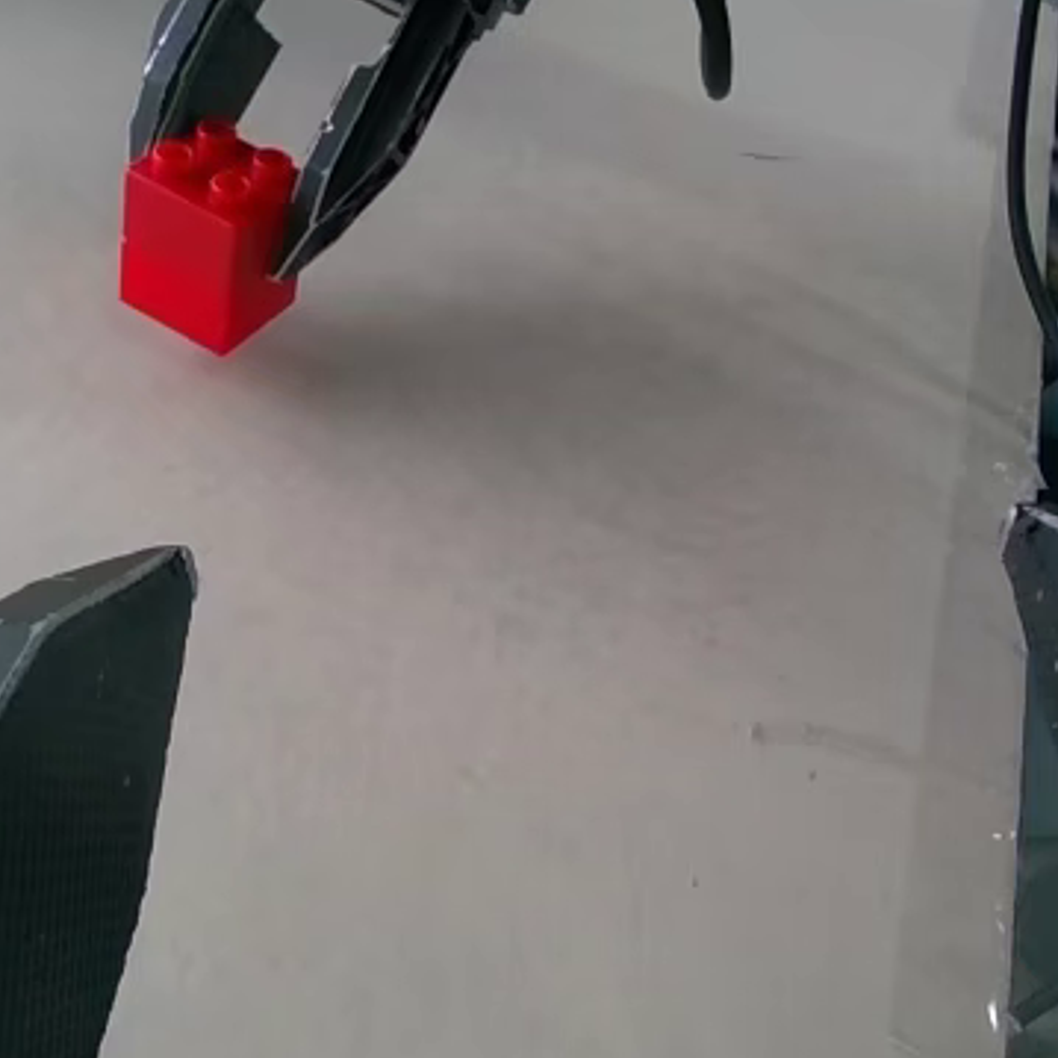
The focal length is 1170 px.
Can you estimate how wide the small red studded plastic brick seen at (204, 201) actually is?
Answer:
36mm
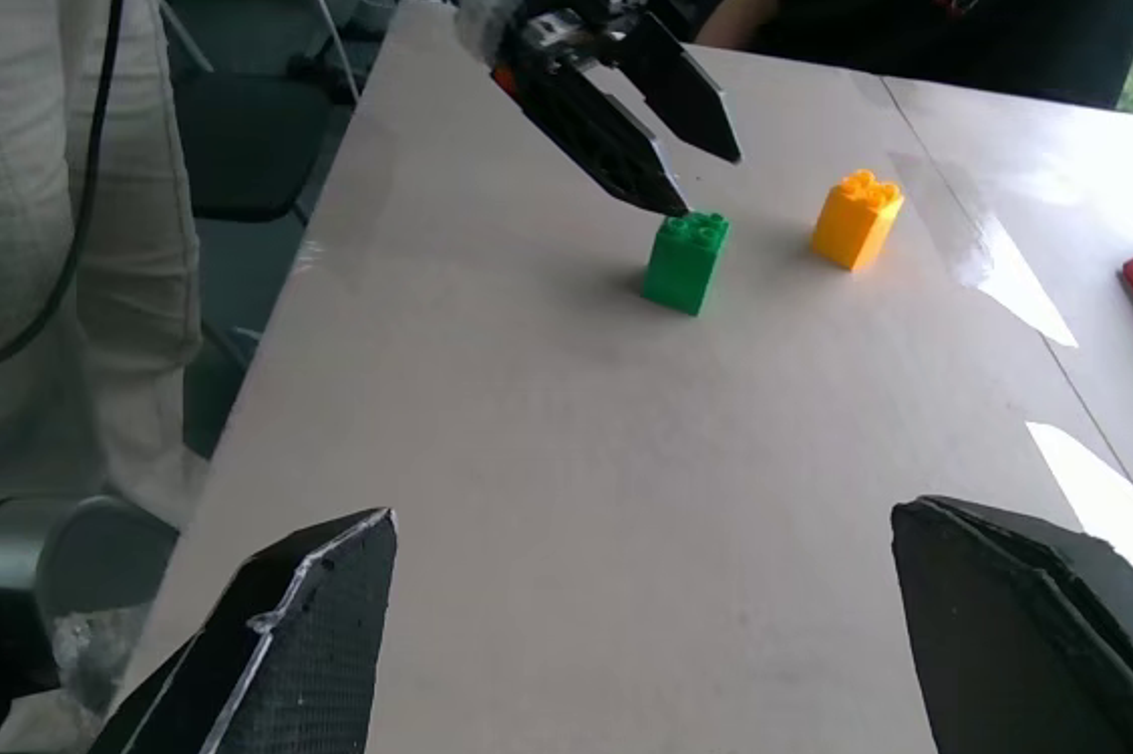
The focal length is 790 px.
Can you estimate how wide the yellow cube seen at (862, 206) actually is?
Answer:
38mm
